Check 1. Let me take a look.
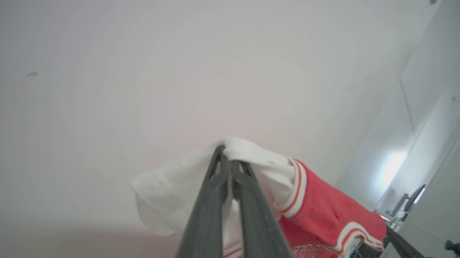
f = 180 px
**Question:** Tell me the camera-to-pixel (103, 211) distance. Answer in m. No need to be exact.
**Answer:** approx. 0.24 m

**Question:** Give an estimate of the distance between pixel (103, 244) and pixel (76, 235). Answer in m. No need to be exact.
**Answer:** approx. 0.04 m

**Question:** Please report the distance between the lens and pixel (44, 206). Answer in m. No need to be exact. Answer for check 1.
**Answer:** approx. 0.21 m

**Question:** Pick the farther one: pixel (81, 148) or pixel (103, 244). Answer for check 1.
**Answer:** pixel (103, 244)

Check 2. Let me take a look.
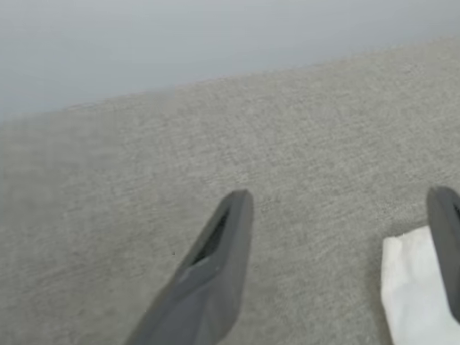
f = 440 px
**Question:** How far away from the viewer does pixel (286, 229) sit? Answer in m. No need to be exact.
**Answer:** approx. 0.20 m

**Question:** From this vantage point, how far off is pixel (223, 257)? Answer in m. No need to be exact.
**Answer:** approx. 0.09 m

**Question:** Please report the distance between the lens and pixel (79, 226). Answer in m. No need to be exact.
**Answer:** approx. 0.21 m

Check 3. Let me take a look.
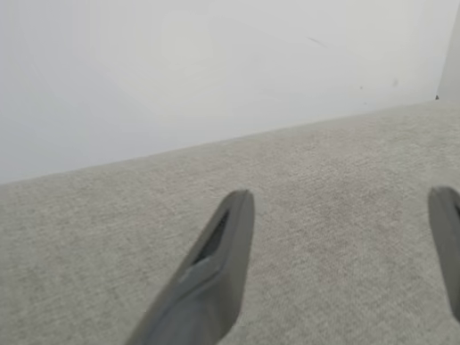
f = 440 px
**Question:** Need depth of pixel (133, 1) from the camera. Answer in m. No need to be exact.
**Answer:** approx. 0.37 m

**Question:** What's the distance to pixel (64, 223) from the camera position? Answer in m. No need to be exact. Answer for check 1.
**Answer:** approx. 0.23 m

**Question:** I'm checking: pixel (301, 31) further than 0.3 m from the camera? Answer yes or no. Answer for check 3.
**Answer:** yes

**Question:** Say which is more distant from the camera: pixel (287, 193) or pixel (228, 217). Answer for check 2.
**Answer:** pixel (287, 193)

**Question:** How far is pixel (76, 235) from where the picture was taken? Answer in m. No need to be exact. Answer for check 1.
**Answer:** approx. 0.24 m

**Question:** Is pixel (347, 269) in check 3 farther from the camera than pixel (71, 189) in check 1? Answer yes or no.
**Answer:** no

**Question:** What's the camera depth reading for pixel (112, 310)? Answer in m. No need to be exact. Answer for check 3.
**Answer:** approx. 0.17 m

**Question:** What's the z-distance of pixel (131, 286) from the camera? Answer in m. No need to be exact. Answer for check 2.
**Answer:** approx. 0.19 m

